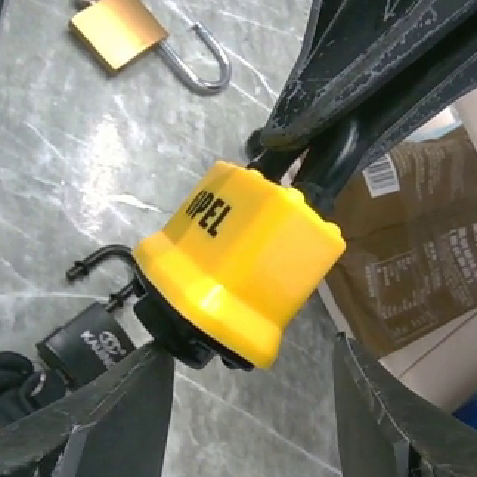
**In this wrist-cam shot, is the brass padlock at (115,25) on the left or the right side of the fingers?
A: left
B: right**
A

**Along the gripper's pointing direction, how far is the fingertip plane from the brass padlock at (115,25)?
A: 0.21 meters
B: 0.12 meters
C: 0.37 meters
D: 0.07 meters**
C

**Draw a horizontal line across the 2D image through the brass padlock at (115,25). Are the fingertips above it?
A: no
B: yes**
A

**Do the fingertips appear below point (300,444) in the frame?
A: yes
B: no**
B

